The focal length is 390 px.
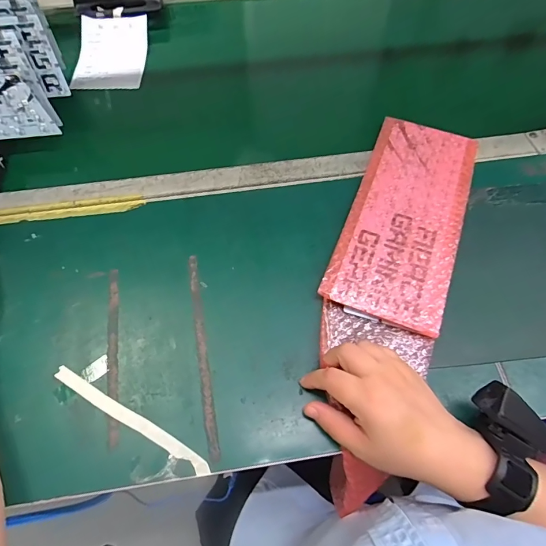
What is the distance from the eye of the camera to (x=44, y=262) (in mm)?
429

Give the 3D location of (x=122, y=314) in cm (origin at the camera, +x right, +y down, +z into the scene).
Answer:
(-15.4, 4.3, 40.0)

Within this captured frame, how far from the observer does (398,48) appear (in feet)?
3.284

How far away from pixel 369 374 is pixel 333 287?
0.105 metres

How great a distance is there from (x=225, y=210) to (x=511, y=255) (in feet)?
1.163

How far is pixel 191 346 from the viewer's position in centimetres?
38.4

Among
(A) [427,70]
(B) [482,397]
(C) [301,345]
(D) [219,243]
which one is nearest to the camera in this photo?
(B) [482,397]

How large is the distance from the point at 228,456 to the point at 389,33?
106.4cm

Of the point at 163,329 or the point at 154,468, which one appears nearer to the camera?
the point at 154,468

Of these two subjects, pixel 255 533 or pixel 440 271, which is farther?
pixel 255 533

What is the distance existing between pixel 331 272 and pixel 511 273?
0.254 metres

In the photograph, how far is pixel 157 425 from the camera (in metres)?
0.351

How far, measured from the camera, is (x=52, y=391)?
0.364m

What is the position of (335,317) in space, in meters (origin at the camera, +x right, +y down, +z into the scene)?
(0.063, 0.045, 0.397)

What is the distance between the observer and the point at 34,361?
1.233ft

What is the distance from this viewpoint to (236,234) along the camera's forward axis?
447 millimetres

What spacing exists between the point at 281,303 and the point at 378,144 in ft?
0.818

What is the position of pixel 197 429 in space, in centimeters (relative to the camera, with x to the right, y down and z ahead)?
(-6.7, 14.0, 34.9)

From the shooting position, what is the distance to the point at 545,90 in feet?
2.044

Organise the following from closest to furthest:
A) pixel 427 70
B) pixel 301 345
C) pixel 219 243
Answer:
pixel 301 345
pixel 219 243
pixel 427 70

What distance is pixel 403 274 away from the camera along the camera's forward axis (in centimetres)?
40.5

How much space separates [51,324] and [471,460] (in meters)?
0.400
